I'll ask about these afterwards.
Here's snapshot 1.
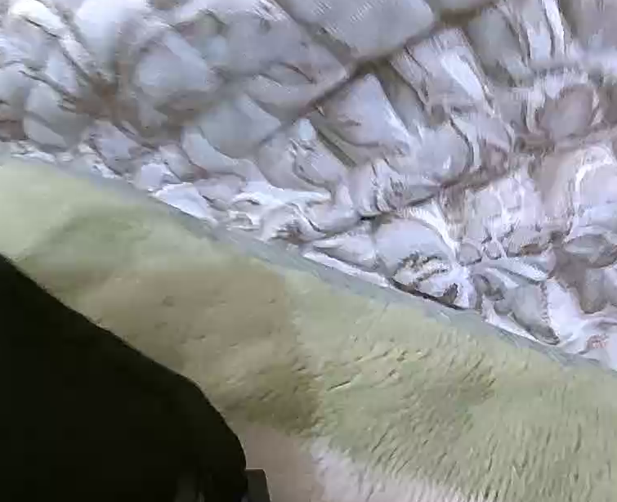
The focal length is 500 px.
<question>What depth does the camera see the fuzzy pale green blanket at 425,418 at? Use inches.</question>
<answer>Approximately 5.4 in.</answer>
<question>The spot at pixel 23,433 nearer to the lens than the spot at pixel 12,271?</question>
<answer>yes</answer>
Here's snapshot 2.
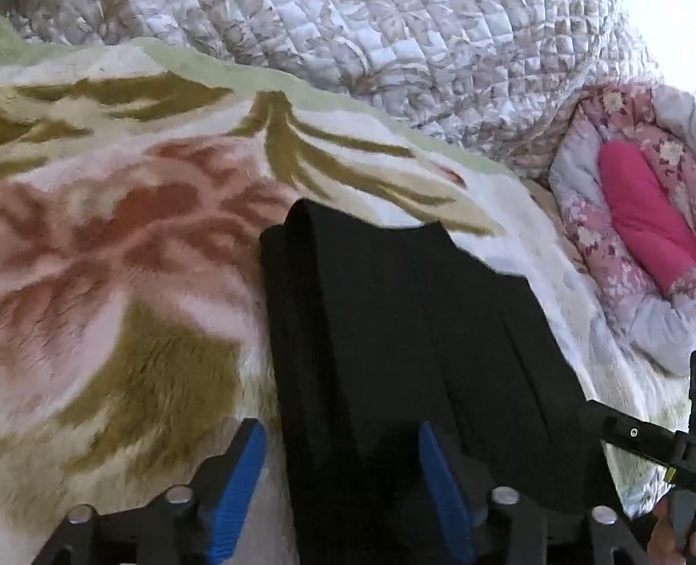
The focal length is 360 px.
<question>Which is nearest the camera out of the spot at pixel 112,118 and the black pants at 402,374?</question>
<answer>Should be the black pants at 402,374.</answer>
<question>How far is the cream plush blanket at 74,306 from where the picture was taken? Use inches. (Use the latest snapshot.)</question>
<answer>Depth: 4.5 in.</answer>
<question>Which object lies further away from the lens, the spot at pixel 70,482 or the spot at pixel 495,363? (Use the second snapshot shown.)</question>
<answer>Farther: the spot at pixel 495,363</answer>
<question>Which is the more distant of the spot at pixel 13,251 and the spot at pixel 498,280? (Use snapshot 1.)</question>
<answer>It would be the spot at pixel 498,280.</answer>
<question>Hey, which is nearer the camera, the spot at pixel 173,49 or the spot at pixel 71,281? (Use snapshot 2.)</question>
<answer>The spot at pixel 71,281 is the nearer one.</answer>
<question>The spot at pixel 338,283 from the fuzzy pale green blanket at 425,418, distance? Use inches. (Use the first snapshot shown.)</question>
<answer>2.1 in</answer>
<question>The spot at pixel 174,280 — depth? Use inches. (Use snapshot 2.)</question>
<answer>The spot at pixel 174,280 sits about 5.3 in away.</answer>
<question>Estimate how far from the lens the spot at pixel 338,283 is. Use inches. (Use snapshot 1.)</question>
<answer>The camera is 6.7 in from the spot at pixel 338,283.</answer>
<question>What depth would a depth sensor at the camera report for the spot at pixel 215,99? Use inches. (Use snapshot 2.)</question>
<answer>Looks like 10.2 in.</answer>
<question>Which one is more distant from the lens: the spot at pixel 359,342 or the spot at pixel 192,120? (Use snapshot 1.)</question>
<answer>Probably the spot at pixel 192,120.</answer>
